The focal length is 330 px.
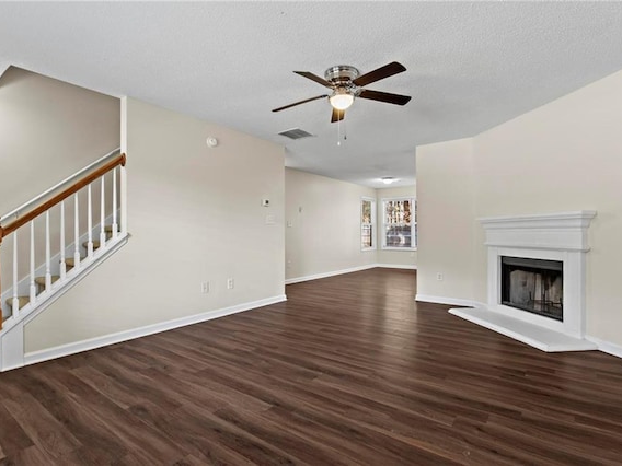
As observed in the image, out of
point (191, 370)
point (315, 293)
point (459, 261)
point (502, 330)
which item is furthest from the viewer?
point (315, 293)

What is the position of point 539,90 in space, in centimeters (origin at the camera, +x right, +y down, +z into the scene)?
(223, -140, 329)

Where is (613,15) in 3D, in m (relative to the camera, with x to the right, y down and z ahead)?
(1.95, -1.40, 2.18)

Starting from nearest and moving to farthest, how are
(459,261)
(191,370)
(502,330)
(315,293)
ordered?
(191,370)
(502,330)
(459,261)
(315,293)

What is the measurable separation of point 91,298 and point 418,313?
12.7 feet

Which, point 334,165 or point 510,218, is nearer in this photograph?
point 510,218

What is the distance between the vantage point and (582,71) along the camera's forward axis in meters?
2.94

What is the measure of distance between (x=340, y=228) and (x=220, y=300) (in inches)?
195

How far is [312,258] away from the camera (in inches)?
311

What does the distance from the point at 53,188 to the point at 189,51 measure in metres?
2.44

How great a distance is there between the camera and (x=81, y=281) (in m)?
3.10

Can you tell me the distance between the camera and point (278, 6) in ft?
6.64

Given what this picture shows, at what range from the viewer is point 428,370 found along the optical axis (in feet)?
8.72

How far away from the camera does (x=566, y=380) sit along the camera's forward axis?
249 cm

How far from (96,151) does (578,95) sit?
17.8 feet

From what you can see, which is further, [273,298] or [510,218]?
[273,298]

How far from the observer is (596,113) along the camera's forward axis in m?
3.17

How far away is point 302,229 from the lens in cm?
757

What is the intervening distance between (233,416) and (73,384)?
1336mm

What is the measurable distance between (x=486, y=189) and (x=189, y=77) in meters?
3.94

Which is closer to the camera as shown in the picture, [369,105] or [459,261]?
[369,105]

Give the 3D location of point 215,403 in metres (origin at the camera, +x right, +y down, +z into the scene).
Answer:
(-0.63, 1.11, 2.16)

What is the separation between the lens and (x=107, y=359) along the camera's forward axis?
2.88 metres
